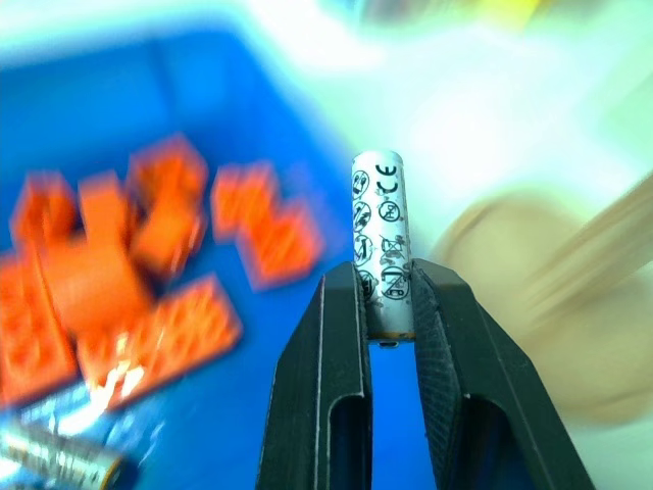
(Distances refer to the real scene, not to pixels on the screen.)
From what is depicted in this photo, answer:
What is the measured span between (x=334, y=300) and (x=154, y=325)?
130 mm

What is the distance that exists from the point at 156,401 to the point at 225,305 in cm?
5.1

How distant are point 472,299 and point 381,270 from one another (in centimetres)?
2.6

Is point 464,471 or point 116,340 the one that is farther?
point 116,340

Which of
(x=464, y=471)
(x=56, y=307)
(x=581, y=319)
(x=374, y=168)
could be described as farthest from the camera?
(x=581, y=319)

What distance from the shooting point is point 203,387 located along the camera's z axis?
0.571 feet

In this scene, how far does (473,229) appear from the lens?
0.247m

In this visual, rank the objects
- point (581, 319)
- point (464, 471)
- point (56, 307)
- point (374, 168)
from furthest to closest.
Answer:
point (581, 319), point (56, 307), point (374, 168), point (464, 471)

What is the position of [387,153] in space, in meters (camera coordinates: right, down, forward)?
(0.018, -0.024, 0.108)

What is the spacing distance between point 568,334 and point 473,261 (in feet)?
0.199

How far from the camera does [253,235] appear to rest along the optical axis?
21.0 centimetres

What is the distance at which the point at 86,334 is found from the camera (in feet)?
0.552

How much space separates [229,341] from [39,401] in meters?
0.079

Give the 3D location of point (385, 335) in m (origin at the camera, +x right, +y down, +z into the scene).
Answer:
(0.014, 0.020, 0.090)

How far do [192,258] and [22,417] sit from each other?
0.308ft

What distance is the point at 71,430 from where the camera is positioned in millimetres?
159

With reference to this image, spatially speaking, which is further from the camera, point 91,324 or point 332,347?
point 91,324

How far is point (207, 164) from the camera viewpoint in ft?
0.778

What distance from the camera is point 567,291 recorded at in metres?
0.224

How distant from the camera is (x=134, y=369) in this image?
0.167 meters

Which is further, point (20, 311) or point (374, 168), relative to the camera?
point (20, 311)

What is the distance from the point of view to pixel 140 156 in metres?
0.237

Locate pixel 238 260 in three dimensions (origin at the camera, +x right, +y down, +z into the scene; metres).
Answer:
(-0.043, 0.008, 0.208)
